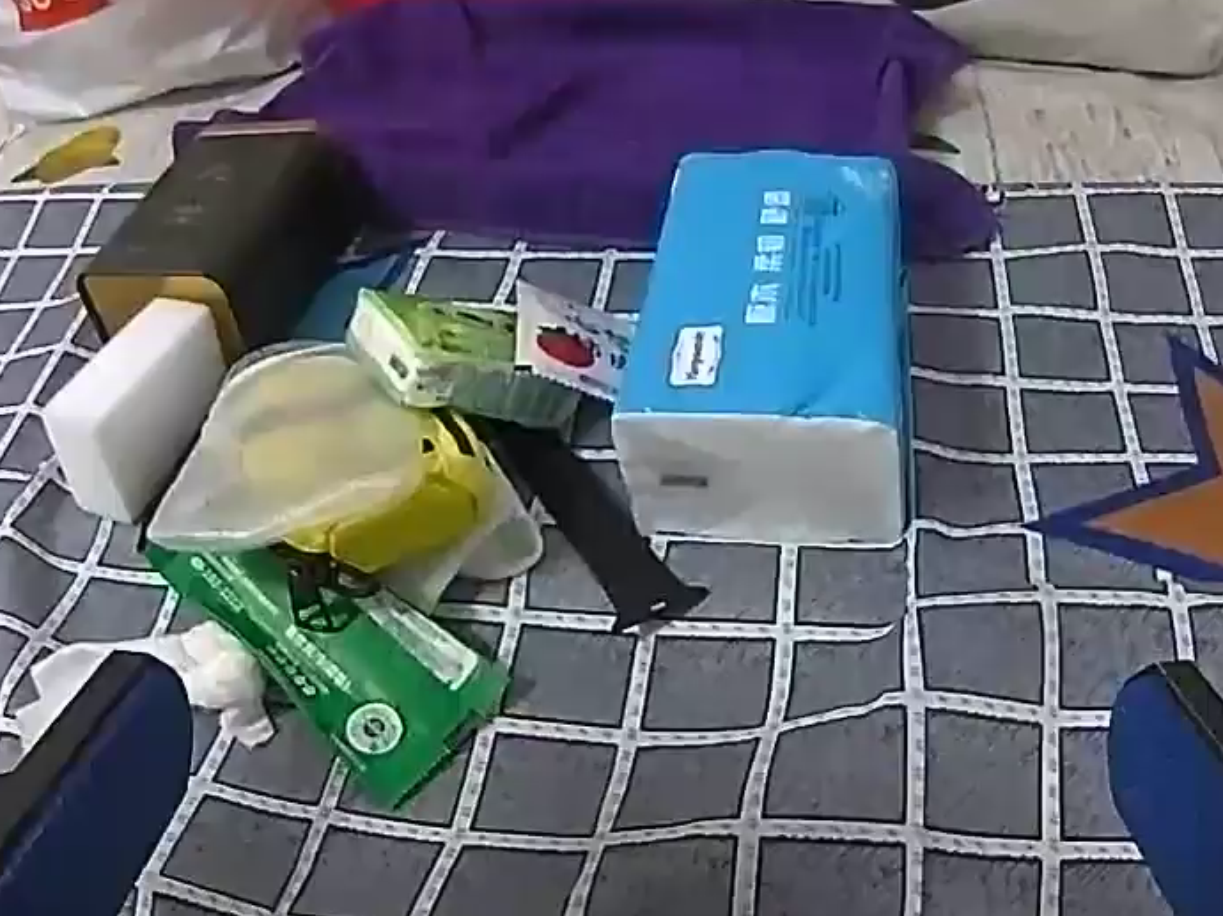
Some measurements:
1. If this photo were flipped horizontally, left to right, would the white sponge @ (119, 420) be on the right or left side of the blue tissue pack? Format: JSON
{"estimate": "right"}
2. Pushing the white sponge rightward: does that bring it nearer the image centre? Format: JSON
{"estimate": "yes"}
